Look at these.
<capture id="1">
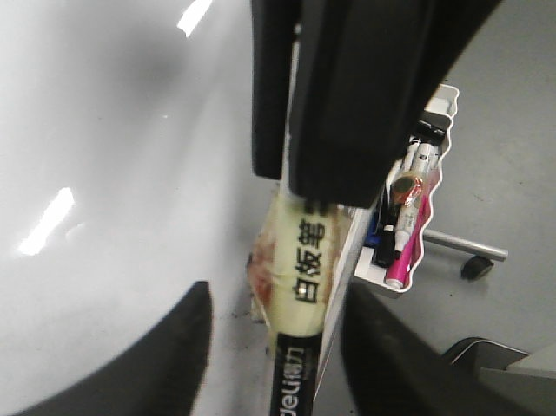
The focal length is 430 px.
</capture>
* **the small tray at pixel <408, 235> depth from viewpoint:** 38.2 cm.
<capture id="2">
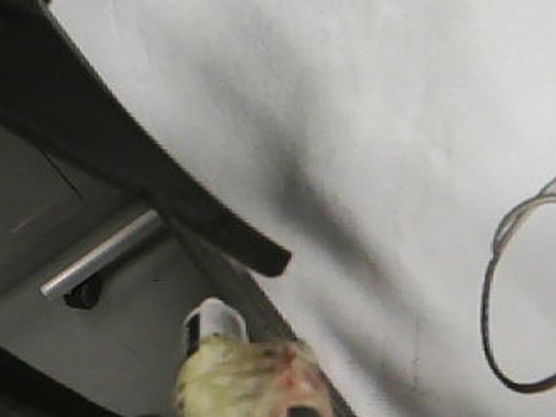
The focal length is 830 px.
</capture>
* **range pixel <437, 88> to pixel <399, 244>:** 5.0 cm.
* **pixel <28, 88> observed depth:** 17.4 cm.
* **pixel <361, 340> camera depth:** 28.2 cm.
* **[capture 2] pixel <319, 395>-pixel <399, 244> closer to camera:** Pixel <319, 395>.
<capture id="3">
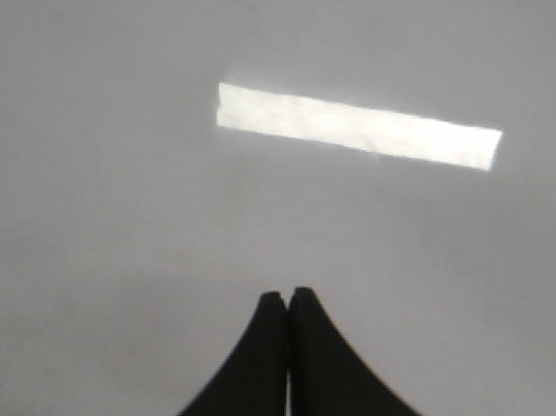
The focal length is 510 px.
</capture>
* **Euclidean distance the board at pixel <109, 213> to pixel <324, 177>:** 8.9 cm.
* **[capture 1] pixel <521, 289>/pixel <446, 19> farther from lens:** Pixel <521, 289>.
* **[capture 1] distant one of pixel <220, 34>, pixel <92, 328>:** Pixel <220, 34>.
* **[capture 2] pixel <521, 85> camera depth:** 22.3 cm.
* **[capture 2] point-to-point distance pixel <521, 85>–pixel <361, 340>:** 10.2 cm.
